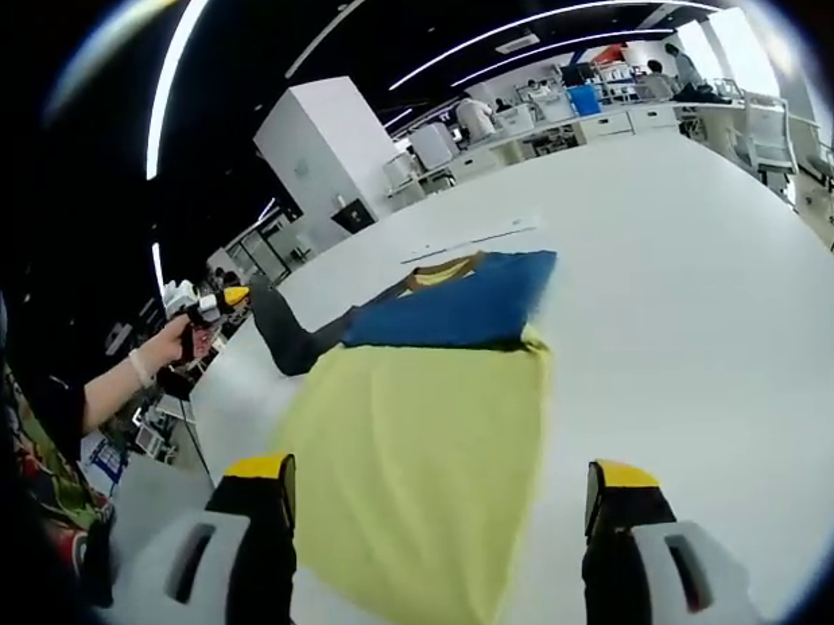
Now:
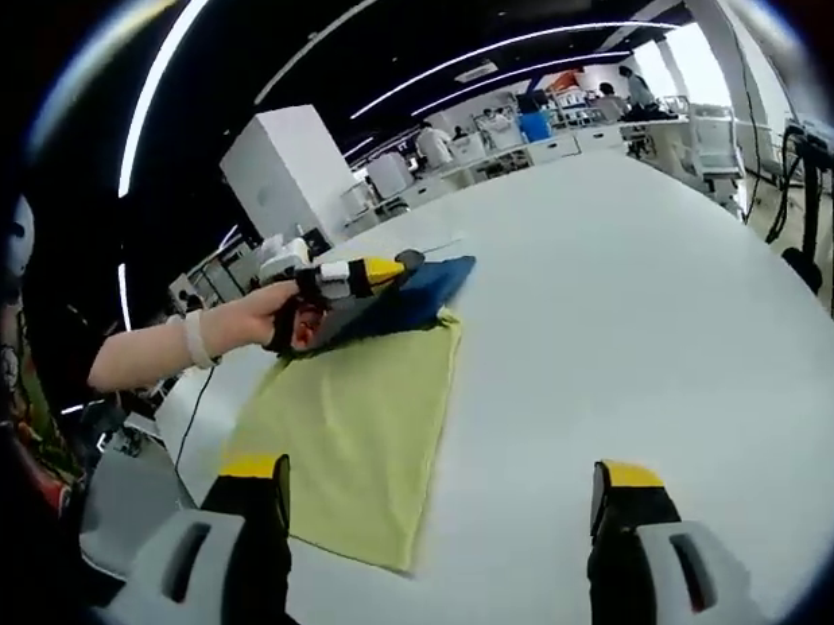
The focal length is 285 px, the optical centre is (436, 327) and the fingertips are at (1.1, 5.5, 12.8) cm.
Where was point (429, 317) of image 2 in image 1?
[512, 336]
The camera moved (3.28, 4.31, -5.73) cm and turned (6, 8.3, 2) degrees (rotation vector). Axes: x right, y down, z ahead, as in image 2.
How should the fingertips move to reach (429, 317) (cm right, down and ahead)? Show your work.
In image 1: (512, 336)
Lens distortion: small
Without the rotation = (512, 336) rotated by (-6, -8.3, -2) degrees = (470, 364)
Shift in y = 364 - 317 = 47 px
Pixels from centre = 364 - 327 = 37 px
Depth = (focal length · move down - pixels from centre · move ahead) / shift = (285 · 4.31 - 37 · (-5.73)) / 47 = (1228.35 - (-212.01)) / 47 = 1440.36 / 47 = 30.6 cm
Right of the camera = (x - centre x) · depth / focal length = (429 - 436) · 30.6 / 285 = -0.8 cm
Down from the camera = (y - centre y) · depth / focal length = (317 - 327) · 30.6 / 285 = -1.1 cm
Offset = (right, down, depth) - fingertips = (-0.8, -1.1, 30.6) - (1.1, 5.5, 12.8) = (-1.9, -6.6, 17.8) cm
Between the fingers? no
